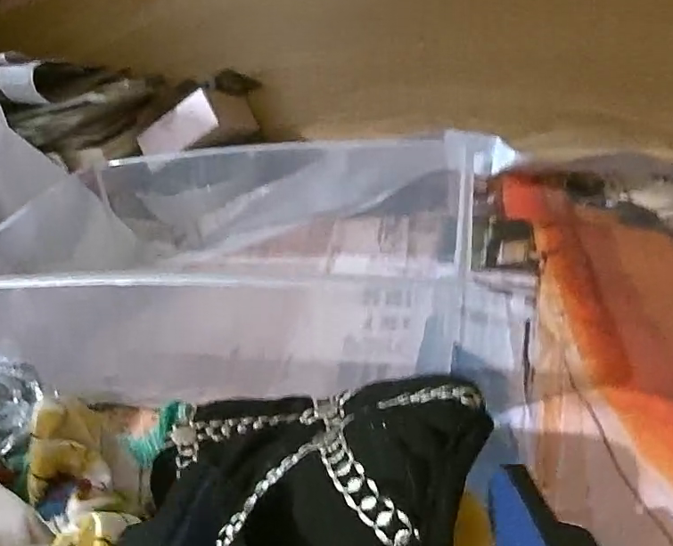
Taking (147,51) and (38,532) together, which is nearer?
(38,532)

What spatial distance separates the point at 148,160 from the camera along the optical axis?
35.0 centimetres

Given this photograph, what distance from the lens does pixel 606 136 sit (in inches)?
15.21

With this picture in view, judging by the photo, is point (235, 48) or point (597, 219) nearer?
point (597, 219)

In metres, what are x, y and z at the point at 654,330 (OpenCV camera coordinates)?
(0.162, 0.025, 0.246)

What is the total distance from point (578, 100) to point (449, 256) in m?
0.174

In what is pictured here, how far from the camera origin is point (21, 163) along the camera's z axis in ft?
1.239

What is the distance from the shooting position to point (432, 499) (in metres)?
0.110

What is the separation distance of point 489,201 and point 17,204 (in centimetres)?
36.3

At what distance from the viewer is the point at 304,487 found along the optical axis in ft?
0.397

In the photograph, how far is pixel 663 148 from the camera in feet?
1.226

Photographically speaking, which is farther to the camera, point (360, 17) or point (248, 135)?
point (248, 135)

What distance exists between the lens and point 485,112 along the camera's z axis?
1.342ft

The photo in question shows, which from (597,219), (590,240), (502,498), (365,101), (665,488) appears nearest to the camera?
(502,498)

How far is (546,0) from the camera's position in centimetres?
35.0

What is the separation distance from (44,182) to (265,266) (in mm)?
199

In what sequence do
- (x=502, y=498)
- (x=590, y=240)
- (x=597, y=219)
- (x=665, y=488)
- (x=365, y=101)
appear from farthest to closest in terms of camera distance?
(x=365, y=101) > (x=597, y=219) > (x=590, y=240) > (x=665, y=488) > (x=502, y=498)

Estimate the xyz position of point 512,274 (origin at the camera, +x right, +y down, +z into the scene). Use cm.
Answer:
(10.2, 0.0, 30.9)

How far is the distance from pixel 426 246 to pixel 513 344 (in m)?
0.114

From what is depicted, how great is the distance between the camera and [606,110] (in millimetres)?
377

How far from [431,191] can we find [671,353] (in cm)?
18.2

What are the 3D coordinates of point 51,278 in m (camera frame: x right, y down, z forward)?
(-0.120, -0.001, 0.210)

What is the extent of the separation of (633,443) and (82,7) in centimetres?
55.0
